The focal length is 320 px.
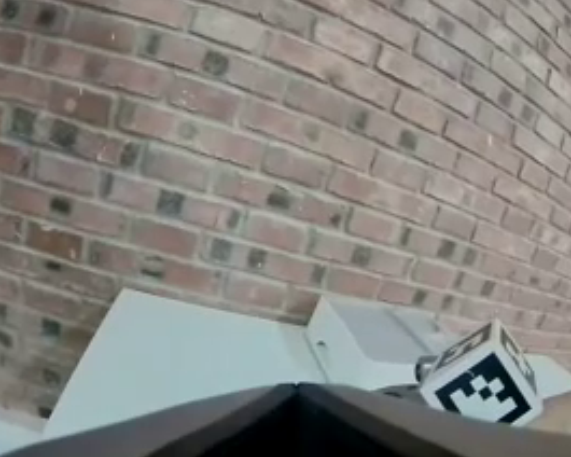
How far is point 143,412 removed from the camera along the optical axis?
0.311 meters

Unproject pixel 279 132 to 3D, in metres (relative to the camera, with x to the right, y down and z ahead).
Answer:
(-0.012, -0.159, 0.526)

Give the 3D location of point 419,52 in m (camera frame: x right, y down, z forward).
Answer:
(0.245, -0.329, 0.533)

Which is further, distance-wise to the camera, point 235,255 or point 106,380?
point 235,255

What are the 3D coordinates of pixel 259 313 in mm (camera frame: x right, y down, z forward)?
(-50, 162, 605)

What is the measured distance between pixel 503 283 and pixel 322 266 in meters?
0.504

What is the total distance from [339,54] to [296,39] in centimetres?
7.8

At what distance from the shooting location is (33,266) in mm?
504

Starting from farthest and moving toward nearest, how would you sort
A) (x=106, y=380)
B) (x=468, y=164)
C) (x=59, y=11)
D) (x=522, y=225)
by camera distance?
(x=522, y=225), (x=468, y=164), (x=59, y=11), (x=106, y=380)

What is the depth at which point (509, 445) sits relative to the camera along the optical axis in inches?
2.02

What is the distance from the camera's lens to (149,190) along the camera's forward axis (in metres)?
0.512

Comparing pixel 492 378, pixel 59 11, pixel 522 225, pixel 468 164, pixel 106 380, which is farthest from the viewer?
pixel 522 225

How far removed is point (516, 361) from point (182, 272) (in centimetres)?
50.4

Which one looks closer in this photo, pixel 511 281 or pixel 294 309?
pixel 294 309

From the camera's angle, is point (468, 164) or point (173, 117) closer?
point (173, 117)

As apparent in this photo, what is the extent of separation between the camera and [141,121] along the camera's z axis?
0.482 metres

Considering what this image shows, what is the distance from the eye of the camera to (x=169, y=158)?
50.5cm

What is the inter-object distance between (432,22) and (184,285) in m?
0.672

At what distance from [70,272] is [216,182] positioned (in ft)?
1.011

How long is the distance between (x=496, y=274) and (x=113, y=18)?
0.954 meters

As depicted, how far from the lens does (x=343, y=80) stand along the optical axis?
20.56 inches

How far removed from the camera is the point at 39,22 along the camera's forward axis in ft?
1.333

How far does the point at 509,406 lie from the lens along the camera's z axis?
0.177 metres
